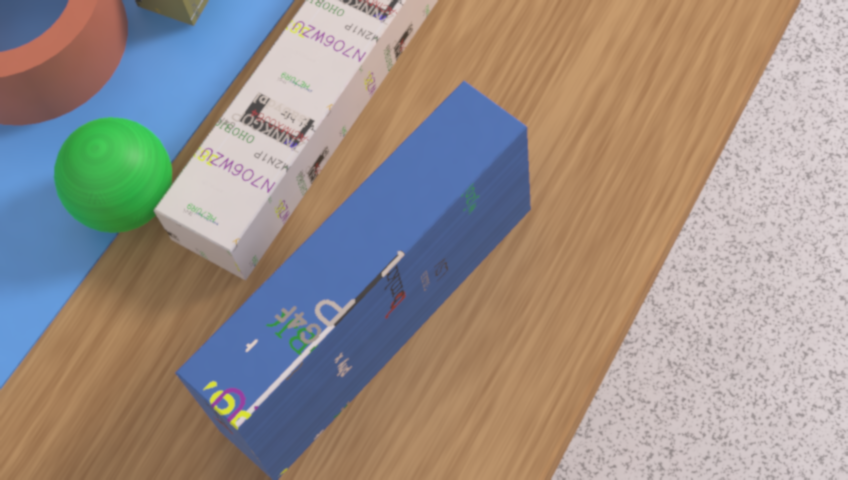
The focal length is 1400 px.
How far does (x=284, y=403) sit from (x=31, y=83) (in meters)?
0.231

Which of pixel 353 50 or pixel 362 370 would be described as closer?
pixel 362 370

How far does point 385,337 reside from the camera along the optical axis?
64.2 cm

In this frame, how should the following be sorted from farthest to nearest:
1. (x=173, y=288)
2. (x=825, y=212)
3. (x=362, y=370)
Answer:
(x=825, y=212) > (x=173, y=288) > (x=362, y=370)

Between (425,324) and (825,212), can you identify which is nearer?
(425,324)

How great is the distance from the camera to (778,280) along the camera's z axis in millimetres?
1312

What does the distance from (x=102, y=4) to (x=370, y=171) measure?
0.161 m

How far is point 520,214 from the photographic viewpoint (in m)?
0.685

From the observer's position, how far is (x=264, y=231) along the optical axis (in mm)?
684

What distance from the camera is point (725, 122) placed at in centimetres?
70.5

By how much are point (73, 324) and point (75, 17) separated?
154 millimetres

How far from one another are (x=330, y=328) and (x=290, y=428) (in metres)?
0.061

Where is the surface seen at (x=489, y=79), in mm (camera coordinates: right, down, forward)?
(34, -83, 727)

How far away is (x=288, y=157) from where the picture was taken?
677mm

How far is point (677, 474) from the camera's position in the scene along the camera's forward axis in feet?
4.087

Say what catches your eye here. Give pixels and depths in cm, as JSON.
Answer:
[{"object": "ball", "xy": [112, 174], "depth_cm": 66.1}]

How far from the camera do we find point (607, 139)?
706mm

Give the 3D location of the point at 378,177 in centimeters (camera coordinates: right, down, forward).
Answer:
(-2.0, -2.7, 61.2)
